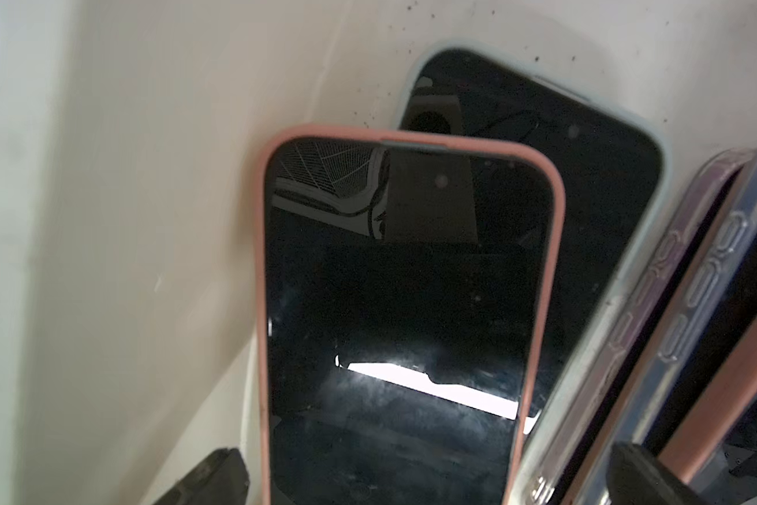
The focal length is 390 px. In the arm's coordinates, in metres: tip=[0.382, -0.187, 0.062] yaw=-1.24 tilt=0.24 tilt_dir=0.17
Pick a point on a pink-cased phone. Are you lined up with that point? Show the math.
Pink-cased phone: at (406, 348)
Going straight down, the gripper lands at: (408, 402)
Error right in the image ~ -0.001 m
Error up in the image ~ 0.016 m
Image right, in the arm's axes = (cos(yaw), sin(yaw)) = (cos(-1.24), sin(-1.24)) = (0.325, -0.946)
Image up, in the arm's axes = (-sin(yaw), cos(yaw)) = (0.946, 0.325)
Move = error right * image right + error up * image up = -0.001 * (0.325, -0.946) + 0.016 * (0.946, 0.325) = (0.015, 0.006) m
Target = tip + move = (0.382, -0.187) + (0.015, 0.006) = (0.397, -0.181) m
Distance to move = sqrt(0.015**2 + 0.006**2) = 0.016 m
Lined up (within 0.02 m)? 0.016 < 0.02, so yes
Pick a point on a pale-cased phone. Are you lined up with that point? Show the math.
Pale-cased phone: at (591, 182)
Going straight down, the gripper lands at: (408, 402)
Error right in the image ~ 0.051 m
Error up in the image ~ 0.061 m
Image right, in the arm's axes = (cos(yaw), sin(yaw)) = (cos(-1.24), sin(-1.24)) = (0.325, -0.946)
Image up, in the arm's axes = (-sin(yaw), cos(yaw)) = (0.946, 0.325)
Move = error right * image right + error up * image up = 0.051 * (0.325, -0.946) + 0.061 * (0.946, 0.325) = (0.074, -0.028) m
Target = tip + move = (0.382, -0.187) + (0.074, -0.028) = (0.456, -0.215) m
Distance to move = sqrt(0.074**2 + (-0.028)**2) = 0.079 m
Lined up (within 0.02 m)? 0.079 >= 0.02, so no
